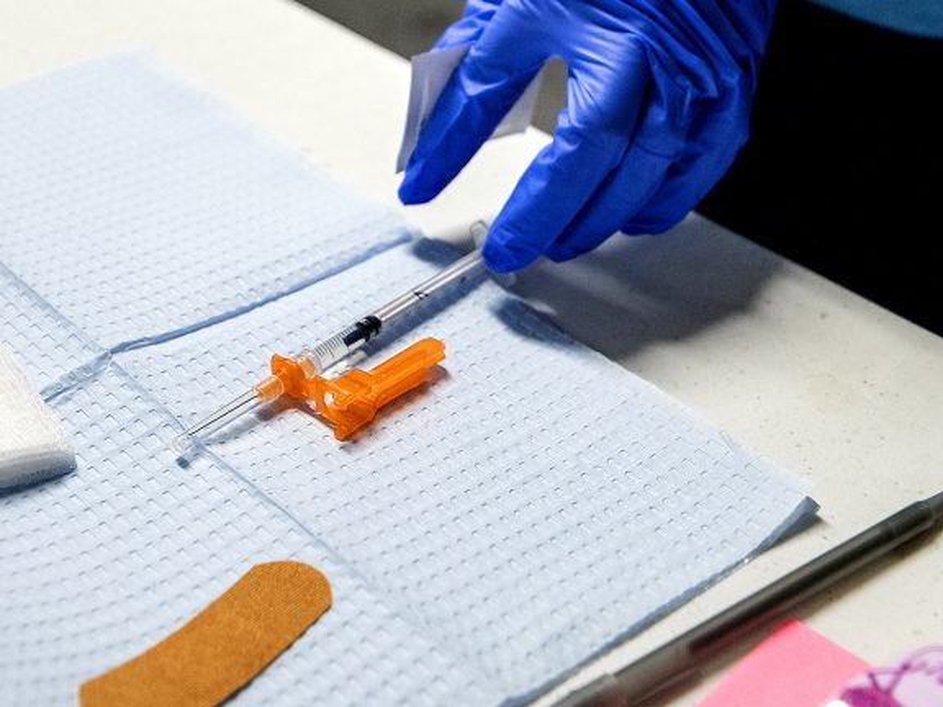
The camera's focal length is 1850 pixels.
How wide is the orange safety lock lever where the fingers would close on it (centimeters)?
1.4 cm
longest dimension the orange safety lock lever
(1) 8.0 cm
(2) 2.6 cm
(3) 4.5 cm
(3)
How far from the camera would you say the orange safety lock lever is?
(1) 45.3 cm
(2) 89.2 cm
(1)
